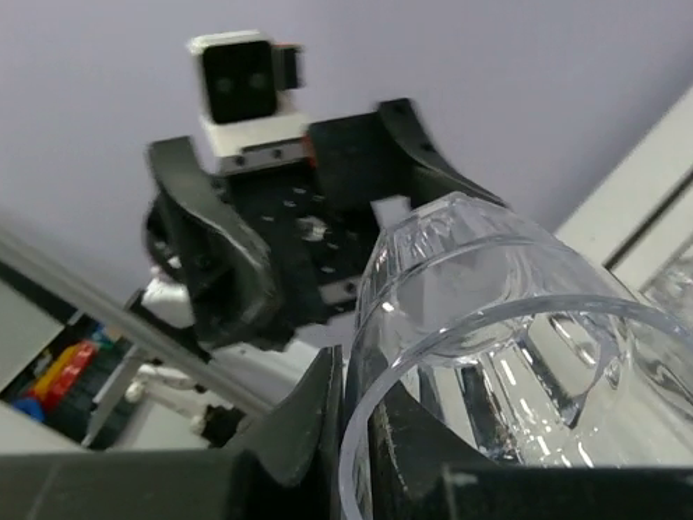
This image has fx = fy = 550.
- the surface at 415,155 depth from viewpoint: 10.4 in
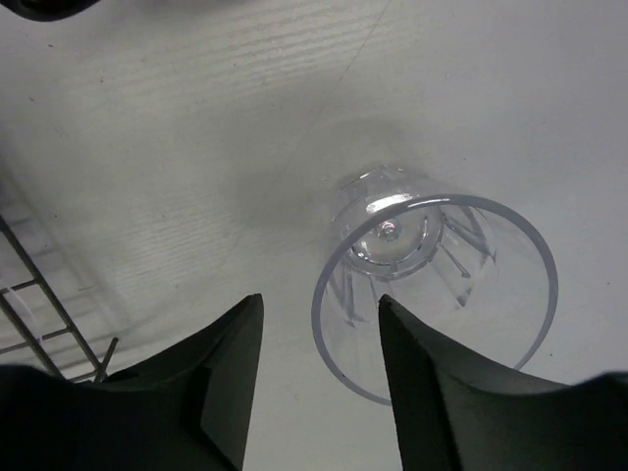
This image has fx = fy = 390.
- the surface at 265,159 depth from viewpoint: 7.6 in
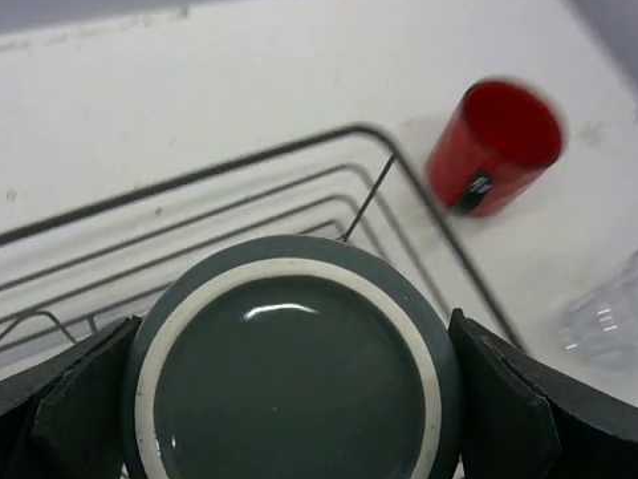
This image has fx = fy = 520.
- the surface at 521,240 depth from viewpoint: 18.1 in
